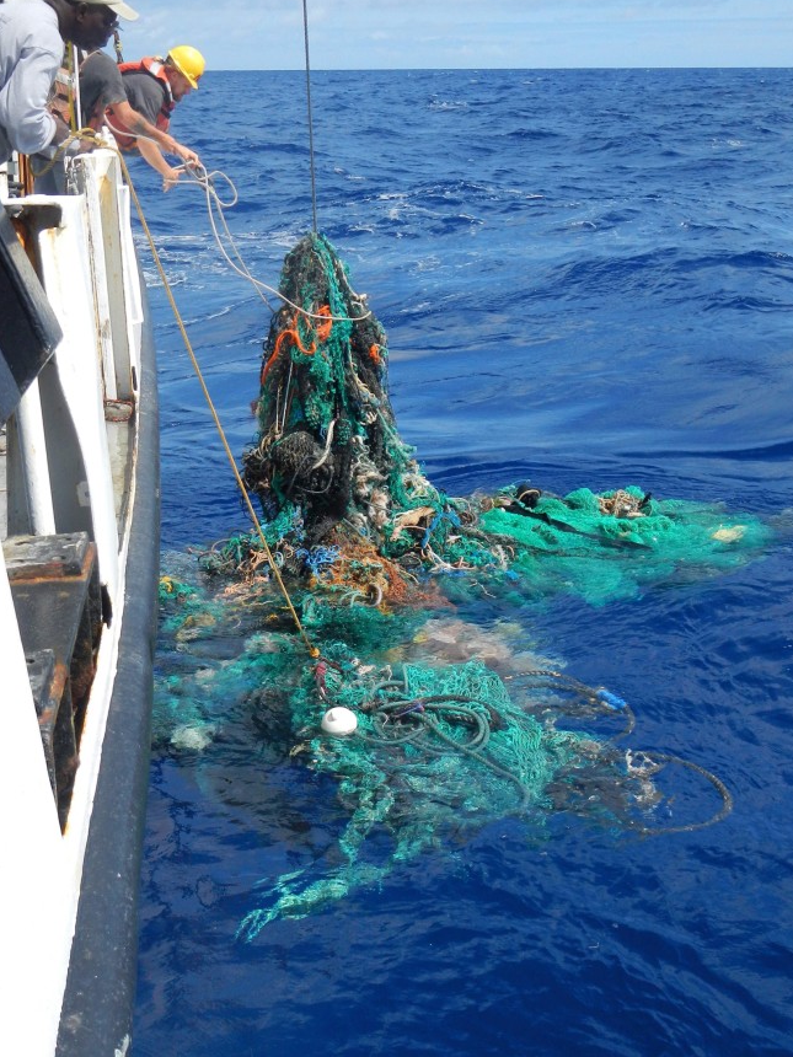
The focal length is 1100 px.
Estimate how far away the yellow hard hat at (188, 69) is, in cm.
775.4
